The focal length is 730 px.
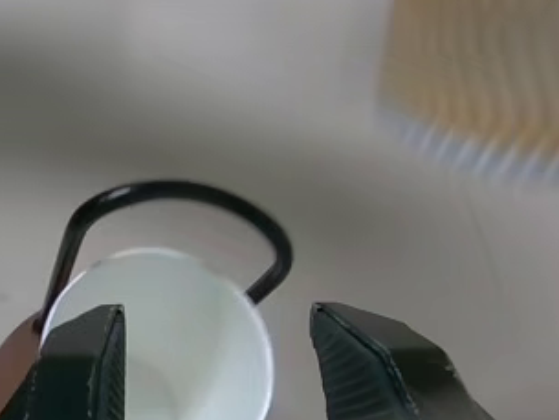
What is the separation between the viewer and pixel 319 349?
3.89 inches

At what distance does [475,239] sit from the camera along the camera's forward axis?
39.1 cm

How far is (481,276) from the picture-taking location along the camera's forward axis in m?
0.382

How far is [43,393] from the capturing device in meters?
0.068

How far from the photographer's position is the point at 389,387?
2.96 inches
